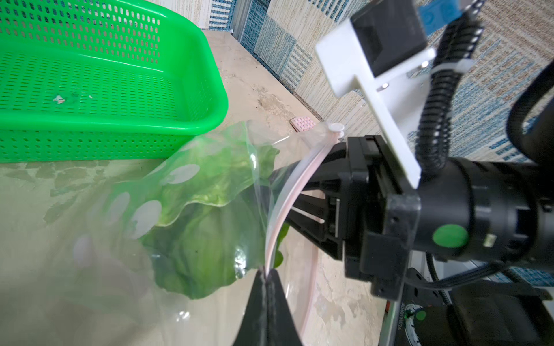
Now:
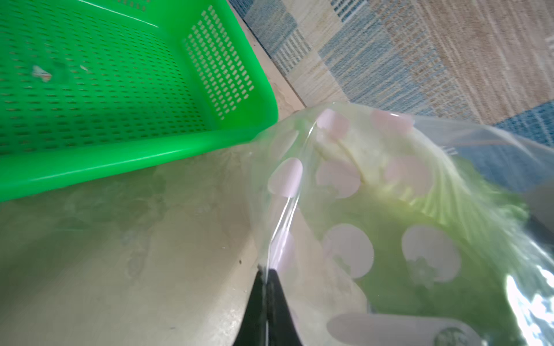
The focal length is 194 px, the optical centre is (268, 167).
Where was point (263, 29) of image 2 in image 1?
[269, 54]
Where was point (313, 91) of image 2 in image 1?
[322, 97]
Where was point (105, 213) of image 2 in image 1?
[53, 174]
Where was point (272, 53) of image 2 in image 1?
[280, 72]
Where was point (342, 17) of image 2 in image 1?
[334, 18]
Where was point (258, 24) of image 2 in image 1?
[264, 52]
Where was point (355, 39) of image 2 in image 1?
hidden
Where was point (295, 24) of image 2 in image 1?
[294, 40]
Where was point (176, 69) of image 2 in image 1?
[162, 87]
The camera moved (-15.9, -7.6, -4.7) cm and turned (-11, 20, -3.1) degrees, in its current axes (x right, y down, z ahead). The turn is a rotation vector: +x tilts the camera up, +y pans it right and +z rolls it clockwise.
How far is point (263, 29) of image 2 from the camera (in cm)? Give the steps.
In image 1: (269, 54)
Lens distortion: small, but non-square pixels can throw off triangulation
Estimated depth ≈ 56.1 cm
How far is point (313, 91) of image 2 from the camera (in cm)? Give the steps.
In image 1: (322, 97)
Lens distortion: small
With the camera's turn undone = (322, 97) rotated by (11, -20, 3.1) degrees = (259, 56)
Disparity in x = 259 - 313 = -54 px
Pixels from centre = 259 - 268 = -9 px
Depth = (focal length × move right - pixels from centre × move ahead) / disparity = (194 × (-15.9) - (-9) × (-4.7)) / (-54) = (-3084.6 - 42.3) / (-54) = -3126.9 / (-54) = 57.9 cm
